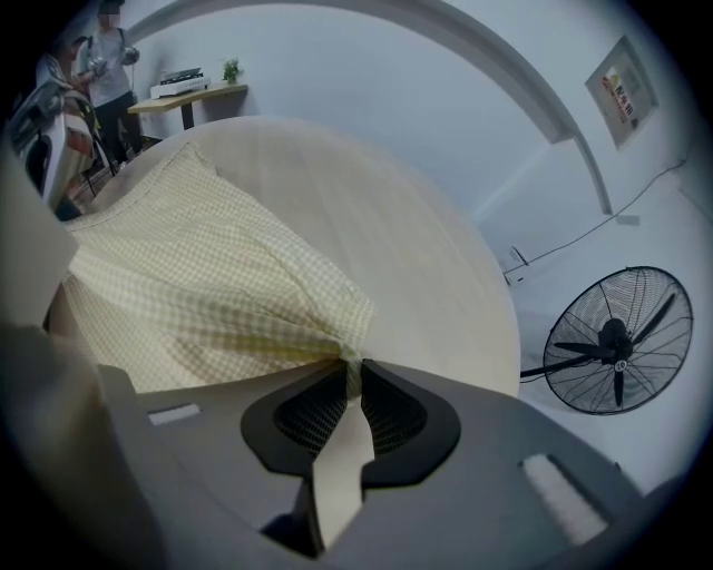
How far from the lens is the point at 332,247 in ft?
0.671

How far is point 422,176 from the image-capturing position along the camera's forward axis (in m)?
0.510

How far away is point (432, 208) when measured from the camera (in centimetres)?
39.1

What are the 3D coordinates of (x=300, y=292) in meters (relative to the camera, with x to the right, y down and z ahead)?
(-0.052, 0.013, 0.148)

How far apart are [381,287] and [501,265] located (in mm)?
1432

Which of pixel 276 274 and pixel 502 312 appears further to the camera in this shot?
pixel 502 312

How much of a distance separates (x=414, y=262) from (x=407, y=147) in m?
0.946

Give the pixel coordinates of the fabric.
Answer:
(188, 278)

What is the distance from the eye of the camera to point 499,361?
0.236 m

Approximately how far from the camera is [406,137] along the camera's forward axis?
2.515 feet

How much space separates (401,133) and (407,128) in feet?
0.132

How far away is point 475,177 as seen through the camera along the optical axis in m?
0.816

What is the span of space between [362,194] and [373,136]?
856 millimetres

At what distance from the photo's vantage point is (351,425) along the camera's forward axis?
12.4 cm

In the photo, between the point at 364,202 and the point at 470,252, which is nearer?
the point at 364,202

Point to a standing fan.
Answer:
(612, 340)

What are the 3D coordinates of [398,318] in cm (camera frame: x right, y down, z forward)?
(4.9, 4.9, 19.5)

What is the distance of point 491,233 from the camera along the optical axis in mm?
977

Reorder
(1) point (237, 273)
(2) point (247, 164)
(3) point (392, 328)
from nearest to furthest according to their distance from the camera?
(1) point (237, 273) → (3) point (392, 328) → (2) point (247, 164)
